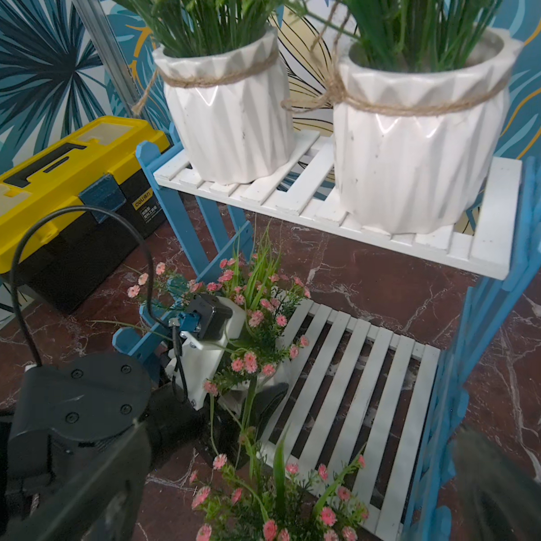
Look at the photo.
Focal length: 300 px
With 9 cm more along my pointing direction, would I still be short of the pink plant at pixel (x=328, y=517)?
nope

On which side, left or right, of the fingers is the white pot at pixel (x=235, y=128)?
left

Is the pink plant at pixel (x=328, y=517) left or right of the gripper, and by how much, in cm?
right: 2.0 cm

Looking down the gripper's axis, how far ahead of the tips is the white pot at pixel (x=235, y=128), in cm?
about 15.9 cm

